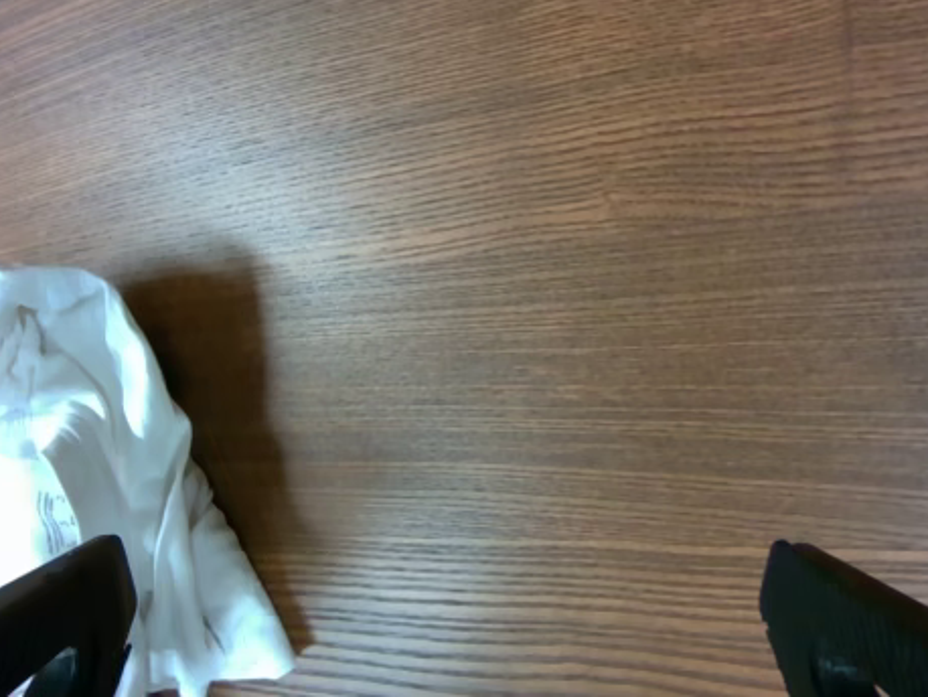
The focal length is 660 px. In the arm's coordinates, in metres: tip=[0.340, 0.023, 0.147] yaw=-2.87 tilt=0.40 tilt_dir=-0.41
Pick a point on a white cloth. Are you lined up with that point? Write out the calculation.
White cloth: at (29, 426)
Going straight down, the gripper lands at: (597, 352)
Error right in the image ≈ -0.205 m
Error up in the image ≈ -0.030 m
Image right, in the arm's axes = (cos(yaw), sin(yaw)) = (cos(-2.87), sin(-2.87)) = (-0.963, -0.268)
Image up, in the arm's axes = (-sin(yaw), cos(yaw)) = (0.268, -0.963)
Move = error right × image right + error up × image up = -0.205 × (-0.963, -0.268) + (-0.030) × (0.268, -0.963) = (0.189, 0.084) m
Target = tip + move = (0.340, 0.023) + (0.189, 0.084) = (0.529, 0.107) m
Distance to move = √(0.189² + 0.084²) = 0.207 m
Lined up (within 0.02 m)? 0.207 ≥ 0.02, so no
